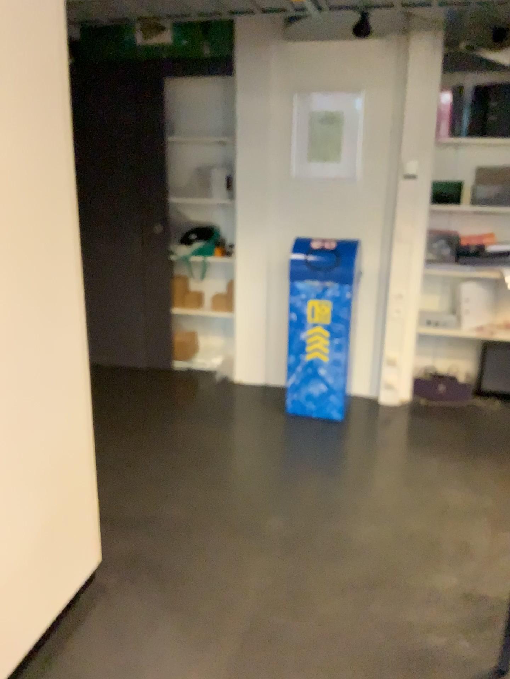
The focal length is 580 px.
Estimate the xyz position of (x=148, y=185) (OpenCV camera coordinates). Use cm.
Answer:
(-74, -105, 397)

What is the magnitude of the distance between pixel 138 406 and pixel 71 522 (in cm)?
181

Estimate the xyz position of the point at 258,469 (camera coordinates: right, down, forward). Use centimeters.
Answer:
(1, 67, 292)

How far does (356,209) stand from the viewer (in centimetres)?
360

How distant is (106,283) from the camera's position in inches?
167

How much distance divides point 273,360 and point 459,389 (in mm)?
1284

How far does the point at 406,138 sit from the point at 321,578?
99.0 inches

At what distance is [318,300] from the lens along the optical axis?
3.30 metres

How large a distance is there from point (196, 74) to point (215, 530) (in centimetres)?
289

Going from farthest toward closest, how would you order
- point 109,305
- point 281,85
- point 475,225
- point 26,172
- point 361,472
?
point 109,305
point 475,225
point 281,85
point 361,472
point 26,172

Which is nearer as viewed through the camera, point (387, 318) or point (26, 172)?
point (26, 172)

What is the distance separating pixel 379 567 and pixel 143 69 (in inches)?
129

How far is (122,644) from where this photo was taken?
72.0 inches

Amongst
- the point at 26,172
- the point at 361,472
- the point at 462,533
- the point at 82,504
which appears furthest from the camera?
the point at 361,472

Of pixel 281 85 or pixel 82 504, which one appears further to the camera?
pixel 281 85

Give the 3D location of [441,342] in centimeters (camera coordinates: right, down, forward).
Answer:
(130, 3, 406)

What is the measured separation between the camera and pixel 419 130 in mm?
3434

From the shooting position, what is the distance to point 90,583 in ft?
6.83

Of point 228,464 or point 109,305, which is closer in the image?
point 228,464

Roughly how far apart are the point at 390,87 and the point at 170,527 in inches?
106

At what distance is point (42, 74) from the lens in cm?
156

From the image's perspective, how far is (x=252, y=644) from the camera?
1834 millimetres

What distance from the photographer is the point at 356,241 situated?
3.47m
